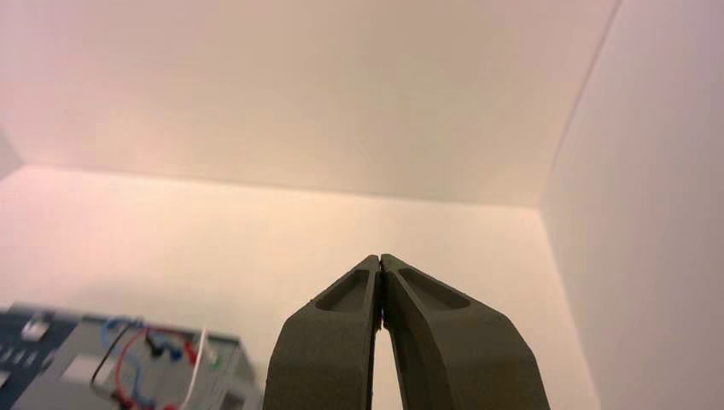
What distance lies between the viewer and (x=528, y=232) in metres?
0.645

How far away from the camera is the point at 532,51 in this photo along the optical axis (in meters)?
0.526

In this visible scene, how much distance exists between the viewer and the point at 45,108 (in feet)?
2.363

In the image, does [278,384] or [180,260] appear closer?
[278,384]

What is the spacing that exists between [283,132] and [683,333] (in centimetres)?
62.1

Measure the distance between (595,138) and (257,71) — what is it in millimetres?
537

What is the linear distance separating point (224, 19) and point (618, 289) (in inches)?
26.74

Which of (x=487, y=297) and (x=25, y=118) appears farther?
(x=25, y=118)

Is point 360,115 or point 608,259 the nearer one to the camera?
point 608,259

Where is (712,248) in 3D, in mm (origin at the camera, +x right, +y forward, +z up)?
(336, 343, -43)

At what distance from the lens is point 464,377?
0.069 metres

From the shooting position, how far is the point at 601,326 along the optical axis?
19.15 inches

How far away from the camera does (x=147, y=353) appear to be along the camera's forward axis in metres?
0.401

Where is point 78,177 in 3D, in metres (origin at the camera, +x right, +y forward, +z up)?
(-0.606, 0.773, 0.055)

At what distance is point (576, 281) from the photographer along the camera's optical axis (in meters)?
0.549

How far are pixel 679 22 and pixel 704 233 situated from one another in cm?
23.2

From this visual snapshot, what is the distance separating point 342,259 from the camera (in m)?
0.605

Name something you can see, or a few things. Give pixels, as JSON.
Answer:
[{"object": "red wire", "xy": [118, 370]}]
